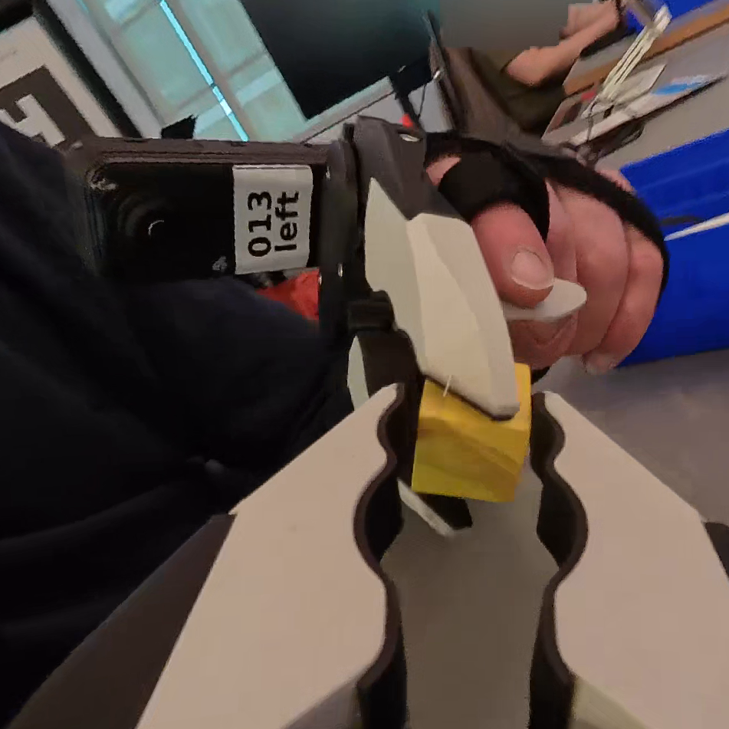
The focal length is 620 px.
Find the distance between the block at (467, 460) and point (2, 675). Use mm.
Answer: 322 mm
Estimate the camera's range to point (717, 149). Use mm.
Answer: 548 mm
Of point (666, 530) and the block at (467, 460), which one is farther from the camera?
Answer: The block at (467, 460)
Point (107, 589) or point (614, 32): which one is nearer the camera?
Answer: Point (107, 589)
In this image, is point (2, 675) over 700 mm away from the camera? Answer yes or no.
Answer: No
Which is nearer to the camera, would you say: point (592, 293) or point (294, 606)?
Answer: Point (294, 606)
